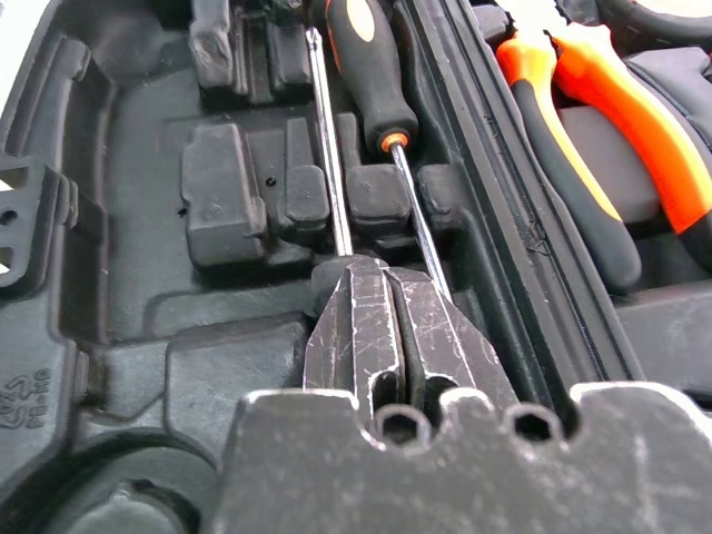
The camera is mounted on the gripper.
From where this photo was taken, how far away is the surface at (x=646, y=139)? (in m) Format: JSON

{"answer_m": 0.142}

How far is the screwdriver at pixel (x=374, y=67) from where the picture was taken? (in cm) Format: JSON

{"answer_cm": 15.2}

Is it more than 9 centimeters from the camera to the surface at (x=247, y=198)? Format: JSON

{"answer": true}

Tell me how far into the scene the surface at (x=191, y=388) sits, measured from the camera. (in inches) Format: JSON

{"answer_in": 4.0}

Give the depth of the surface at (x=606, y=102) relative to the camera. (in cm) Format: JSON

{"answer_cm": 15.1}

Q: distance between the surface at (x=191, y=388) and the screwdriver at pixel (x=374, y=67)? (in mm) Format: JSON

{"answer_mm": 118}

